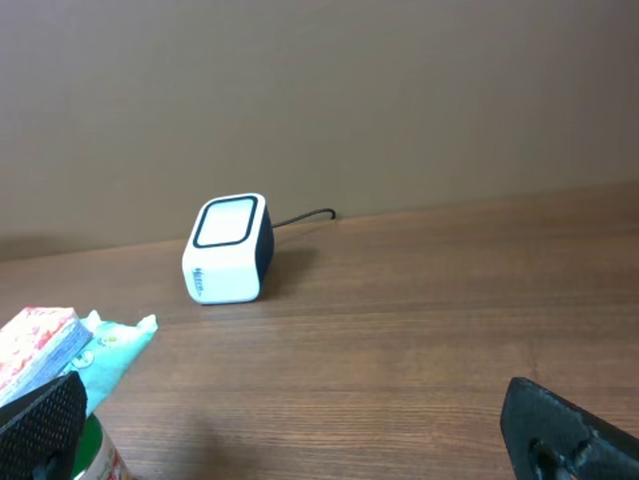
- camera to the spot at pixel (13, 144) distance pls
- 25.7 inches
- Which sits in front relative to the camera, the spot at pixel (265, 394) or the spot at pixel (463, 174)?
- The spot at pixel (265, 394)
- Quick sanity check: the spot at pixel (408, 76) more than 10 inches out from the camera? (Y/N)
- Y
